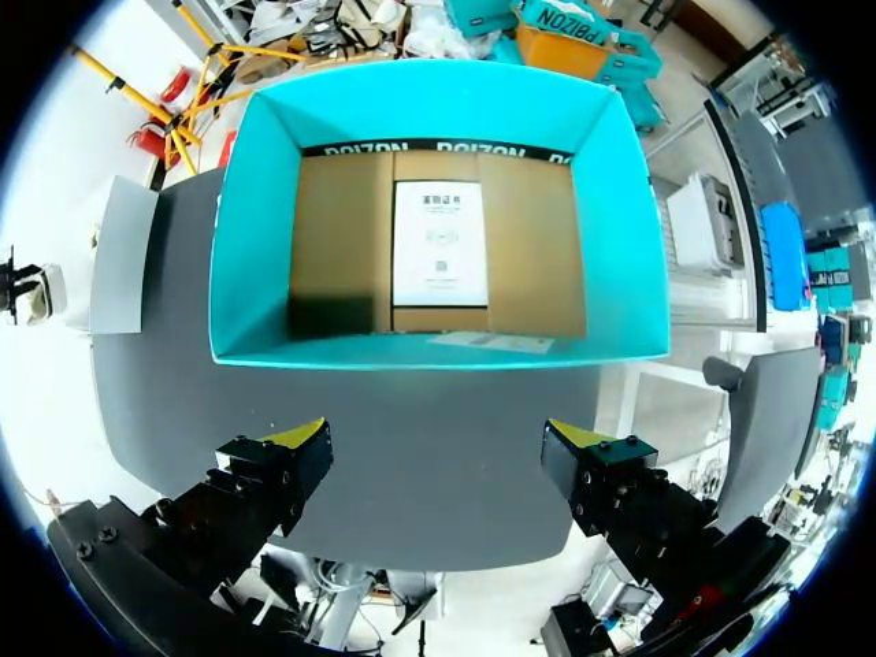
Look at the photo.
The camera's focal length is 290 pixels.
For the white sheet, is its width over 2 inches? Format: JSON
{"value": true}

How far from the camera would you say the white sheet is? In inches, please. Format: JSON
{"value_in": 13.7}

